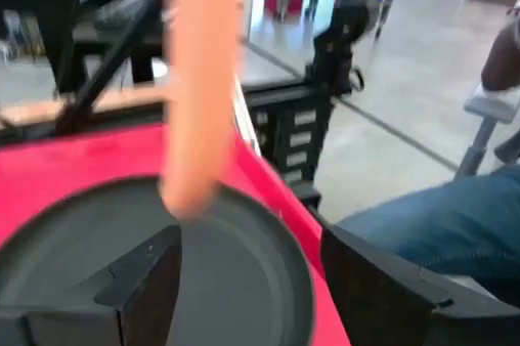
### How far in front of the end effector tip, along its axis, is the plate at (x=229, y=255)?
15.9 cm

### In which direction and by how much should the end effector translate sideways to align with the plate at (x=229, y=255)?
left 0.4 cm

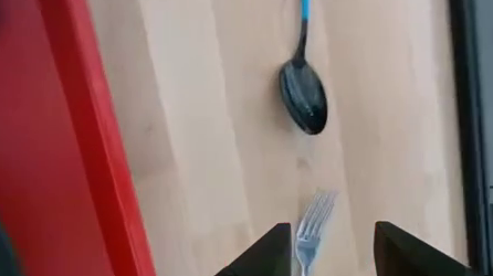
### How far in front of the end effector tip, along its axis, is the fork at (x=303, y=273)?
14.6 cm

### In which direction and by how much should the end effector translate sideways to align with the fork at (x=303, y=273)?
left 0.6 cm

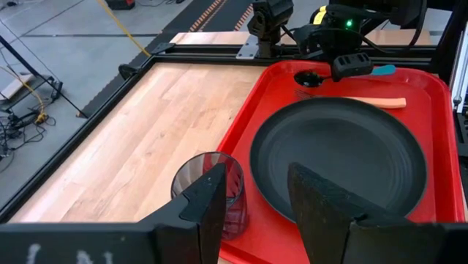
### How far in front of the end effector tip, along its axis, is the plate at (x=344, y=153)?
25.6 cm

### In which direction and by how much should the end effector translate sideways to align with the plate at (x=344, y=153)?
right 16.6 cm

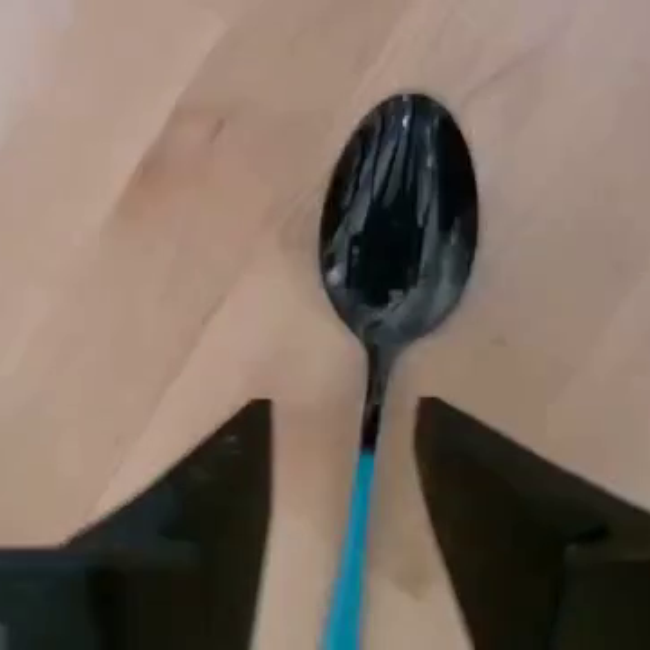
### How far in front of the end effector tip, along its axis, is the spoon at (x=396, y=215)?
4.8 cm

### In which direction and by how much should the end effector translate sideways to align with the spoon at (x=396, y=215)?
right 1.5 cm

